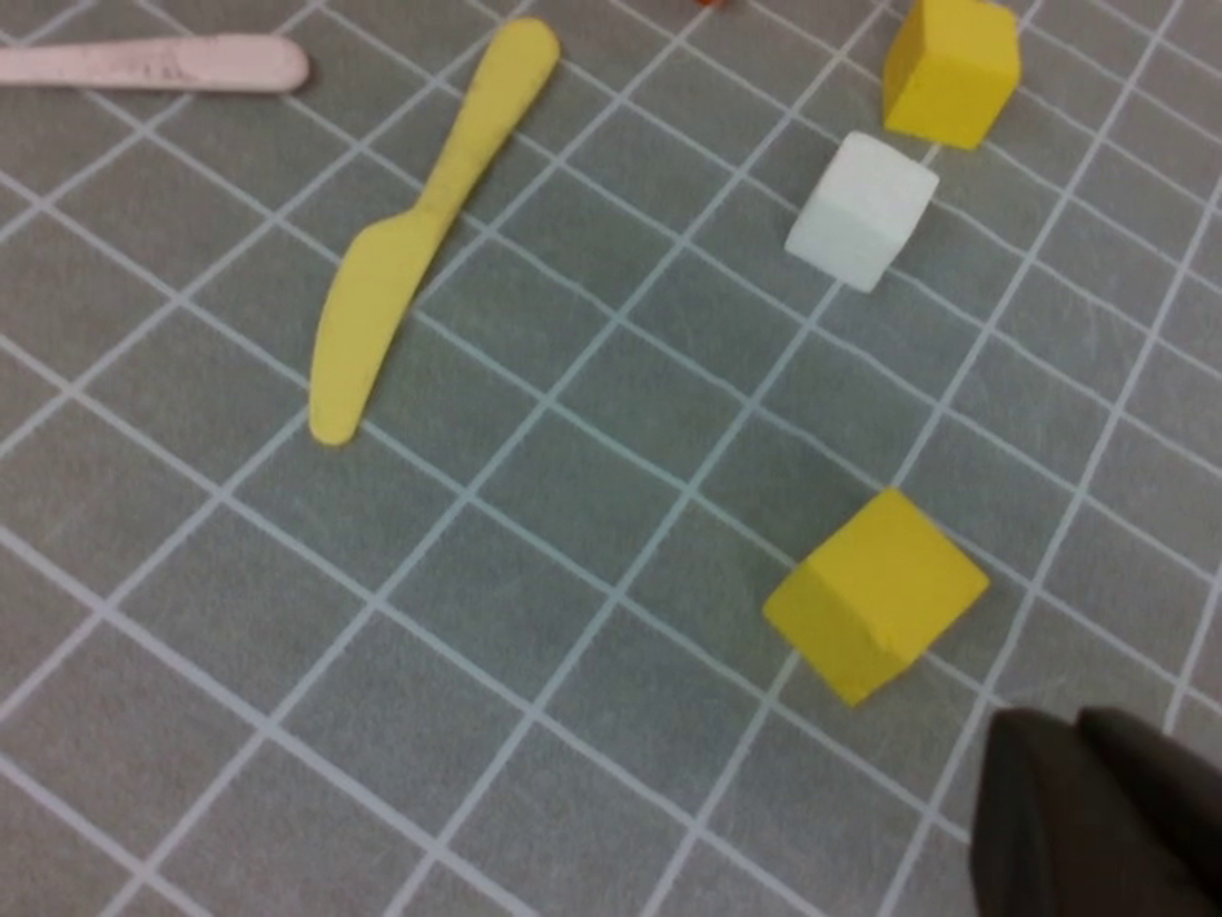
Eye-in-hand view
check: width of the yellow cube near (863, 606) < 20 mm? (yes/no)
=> no
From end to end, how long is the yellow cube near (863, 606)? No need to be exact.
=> 48 mm
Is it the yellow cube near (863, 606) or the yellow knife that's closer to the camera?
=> the yellow cube
